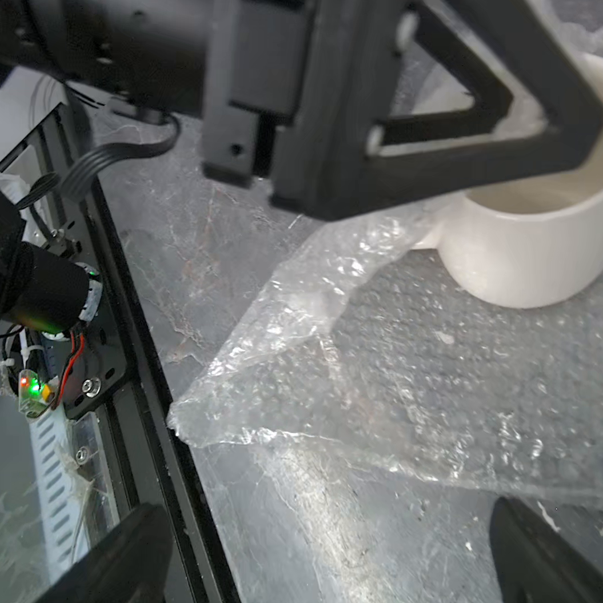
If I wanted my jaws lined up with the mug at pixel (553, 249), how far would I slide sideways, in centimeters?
9.7 cm to the right.
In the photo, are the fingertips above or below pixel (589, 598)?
Above.
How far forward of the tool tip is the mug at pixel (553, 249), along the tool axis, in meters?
0.099 m.
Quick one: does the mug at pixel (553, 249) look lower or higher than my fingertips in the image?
Higher.
